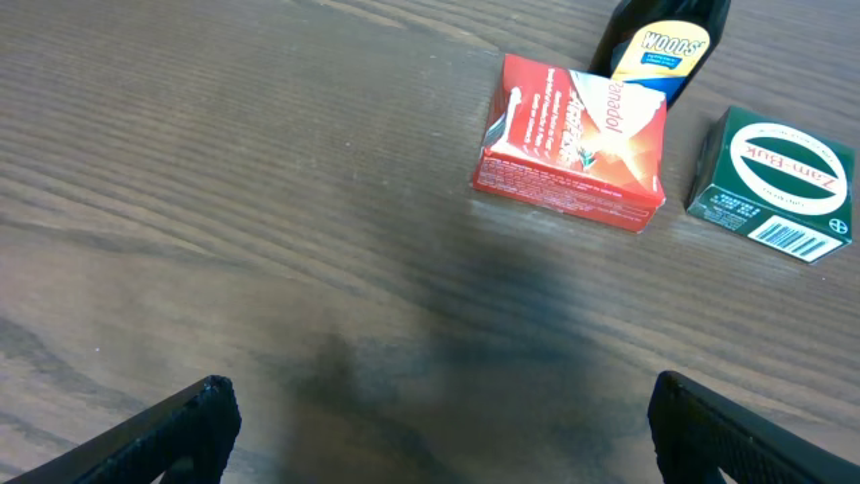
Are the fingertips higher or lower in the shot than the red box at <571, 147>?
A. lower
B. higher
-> A
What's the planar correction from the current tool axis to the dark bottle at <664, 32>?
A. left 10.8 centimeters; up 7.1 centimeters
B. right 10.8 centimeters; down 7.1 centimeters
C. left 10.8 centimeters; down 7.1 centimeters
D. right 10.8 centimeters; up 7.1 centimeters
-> D
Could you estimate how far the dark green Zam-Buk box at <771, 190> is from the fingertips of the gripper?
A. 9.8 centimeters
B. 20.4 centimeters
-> B
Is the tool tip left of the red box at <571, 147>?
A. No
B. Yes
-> B
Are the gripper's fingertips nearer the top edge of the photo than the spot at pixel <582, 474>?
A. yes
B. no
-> A
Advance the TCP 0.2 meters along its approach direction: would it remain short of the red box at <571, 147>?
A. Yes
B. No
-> B
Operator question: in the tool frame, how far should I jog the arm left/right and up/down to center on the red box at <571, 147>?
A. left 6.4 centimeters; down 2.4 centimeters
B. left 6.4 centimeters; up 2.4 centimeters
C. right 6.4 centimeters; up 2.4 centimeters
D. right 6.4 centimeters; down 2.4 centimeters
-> C
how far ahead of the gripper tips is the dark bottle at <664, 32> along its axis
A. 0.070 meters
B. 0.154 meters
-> B
